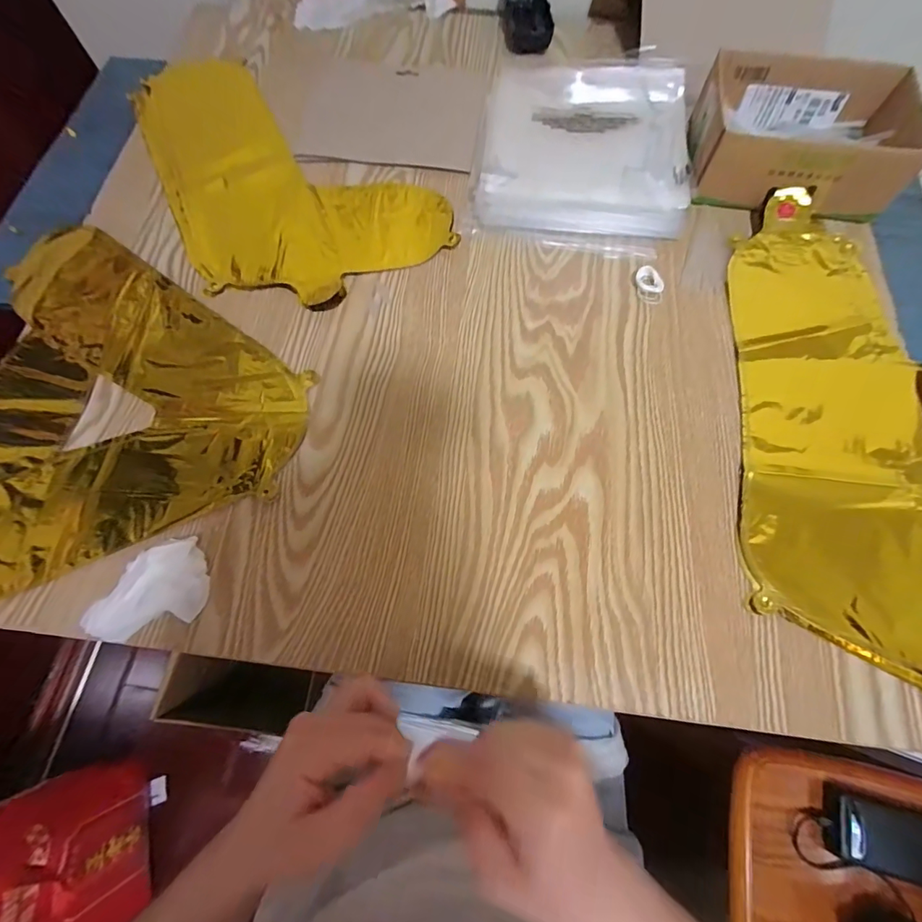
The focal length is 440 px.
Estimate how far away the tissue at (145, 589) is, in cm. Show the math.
Edge pixels: (80, 619), (210, 578)
Actual span ~ 9.8 cm
Span in pixels = sqrt((210 - 80)**2 + (619 - 578)**2) = 136 px
Distance = focal length * actual span / span in pixels = 440 * 9.8 / 136 = 31.7 cm
